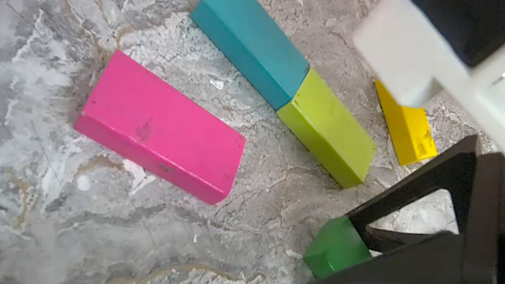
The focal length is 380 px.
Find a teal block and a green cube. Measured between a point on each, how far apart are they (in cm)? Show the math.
Teal block: at (231, 16), depth ≈ 17.3 cm
Green cube: at (335, 251), depth ≈ 17.6 cm
Offset across the image ≈ 11.3 cm
Depth offset = 17.6 − 17.3 = 0.3 cm
Straight-line distance = √(offset across the image² + depth offset²) = √(11.3² + 0.3²) = 11.3 cm
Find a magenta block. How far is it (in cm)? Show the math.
Location: (138, 116)
Opposite edges: (94, 89), (237, 169)
Span in pixels = √((237 − 94)² + (169 − 89)²) = 164 px
Real span ≈ 5.8 cm
Distance = focal length × real span / span in pixels = 380 × 5.8 / 164 = 13.4 cm
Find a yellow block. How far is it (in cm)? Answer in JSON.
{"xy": [406, 121], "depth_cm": 25.1}
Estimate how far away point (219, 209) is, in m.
0.163
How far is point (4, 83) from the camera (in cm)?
12.4
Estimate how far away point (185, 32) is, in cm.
17.4
